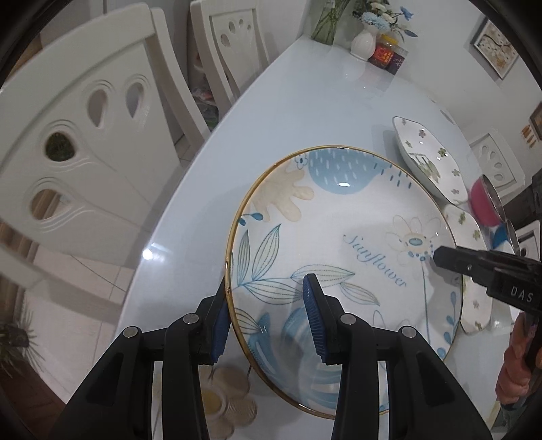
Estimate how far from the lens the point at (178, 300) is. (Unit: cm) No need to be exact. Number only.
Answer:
14
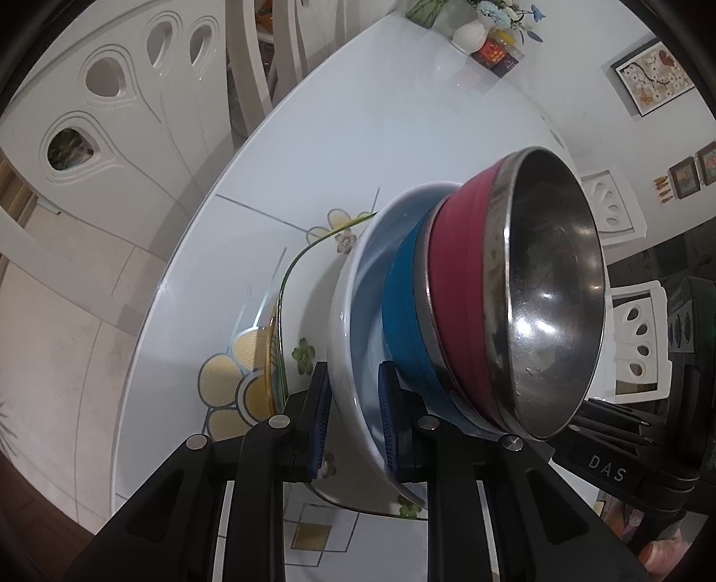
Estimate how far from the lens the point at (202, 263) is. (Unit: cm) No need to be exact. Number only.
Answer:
12
